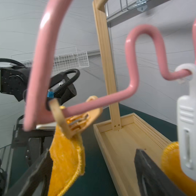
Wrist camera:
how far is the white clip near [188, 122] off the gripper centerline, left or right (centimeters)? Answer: Right by 7.3 centimeters
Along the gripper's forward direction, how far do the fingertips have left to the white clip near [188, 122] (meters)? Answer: 0.010 meters
